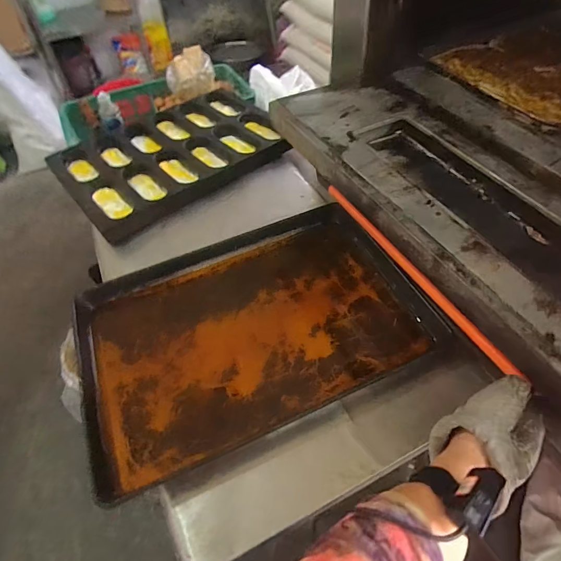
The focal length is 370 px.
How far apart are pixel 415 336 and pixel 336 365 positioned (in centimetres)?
15.7

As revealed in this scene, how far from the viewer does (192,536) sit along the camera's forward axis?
51.6cm

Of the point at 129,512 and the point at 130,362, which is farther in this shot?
the point at 129,512

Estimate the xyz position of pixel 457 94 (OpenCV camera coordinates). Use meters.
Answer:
(0.381, -0.400, 0.804)

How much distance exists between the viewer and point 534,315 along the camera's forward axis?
0.47 metres

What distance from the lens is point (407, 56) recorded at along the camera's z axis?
868 mm

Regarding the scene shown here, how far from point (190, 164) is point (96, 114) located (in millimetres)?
662

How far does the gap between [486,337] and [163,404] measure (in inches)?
20.16

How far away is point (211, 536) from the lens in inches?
20.30

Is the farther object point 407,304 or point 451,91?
point 451,91

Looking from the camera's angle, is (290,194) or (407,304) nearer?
(407,304)

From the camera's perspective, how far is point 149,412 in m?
0.62

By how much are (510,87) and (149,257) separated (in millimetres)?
870

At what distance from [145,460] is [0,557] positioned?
1.13 m

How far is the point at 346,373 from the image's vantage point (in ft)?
2.13

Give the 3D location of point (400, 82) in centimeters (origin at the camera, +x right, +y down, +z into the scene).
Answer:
(29.1, -47.9, 90.5)

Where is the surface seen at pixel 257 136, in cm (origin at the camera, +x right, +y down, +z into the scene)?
(-6.7, -42.2, 109.8)

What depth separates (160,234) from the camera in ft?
2.92

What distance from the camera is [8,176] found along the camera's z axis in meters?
2.36

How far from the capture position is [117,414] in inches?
23.91

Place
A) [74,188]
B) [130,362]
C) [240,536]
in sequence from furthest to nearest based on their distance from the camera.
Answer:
[74,188]
[130,362]
[240,536]

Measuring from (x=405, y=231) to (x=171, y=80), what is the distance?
1235mm

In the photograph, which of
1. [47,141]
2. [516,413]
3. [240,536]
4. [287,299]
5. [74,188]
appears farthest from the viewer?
[47,141]
